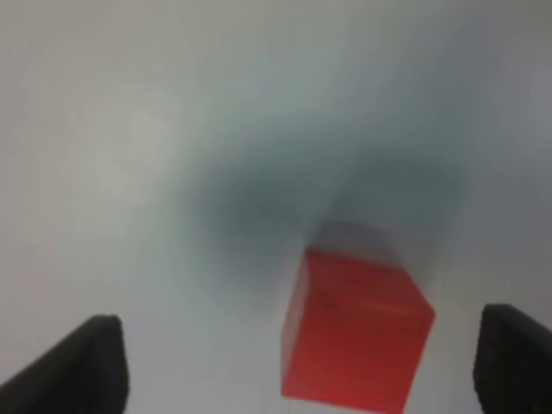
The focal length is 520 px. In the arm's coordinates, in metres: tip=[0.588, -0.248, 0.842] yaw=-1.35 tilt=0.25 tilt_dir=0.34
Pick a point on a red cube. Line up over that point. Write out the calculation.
Red cube: at (359, 341)
Spot straight below the gripper: (283, 257)
Error right in the picture ≈ 0.023 m
Error up in the picture ≈ -0.016 m
Picture right, in the arm's axes = (cos(yaw), sin(yaw)) = (cos(-1.35), sin(-1.35)) = (0.219, -0.976)
Picture up, in the arm's axes = (-sin(yaw), cos(yaw)) = (0.976, 0.219)
Move = error right × picture right + error up × picture up = 0.023 × (0.219, -0.976) + (-0.016) × (0.976, 0.219) = (-0.011, -0.026) m
Target = tip + move = (0.588, -0.248) + (-0.011, -0.026) = (0.577, -0.274) m
Distance to move = √((-0.011)² + (-0.026)²) = 0.028 m
Lined up before moving (within 0.02 m)? 0.028 ≥ 0.02, so no
